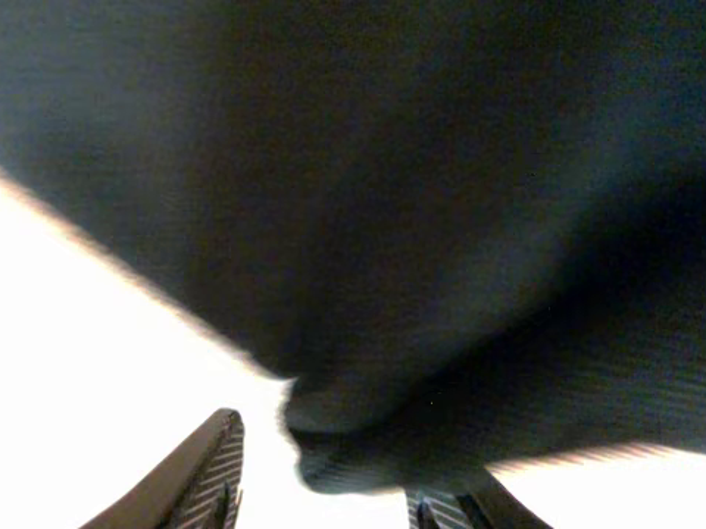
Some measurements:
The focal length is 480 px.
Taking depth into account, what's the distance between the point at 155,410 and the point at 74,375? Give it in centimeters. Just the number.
2.3
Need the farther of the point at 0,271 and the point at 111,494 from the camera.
point at 111,494
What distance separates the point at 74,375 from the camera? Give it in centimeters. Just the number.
12.0
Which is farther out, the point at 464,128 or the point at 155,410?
point at 155,410
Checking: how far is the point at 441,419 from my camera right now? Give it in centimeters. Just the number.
8.2
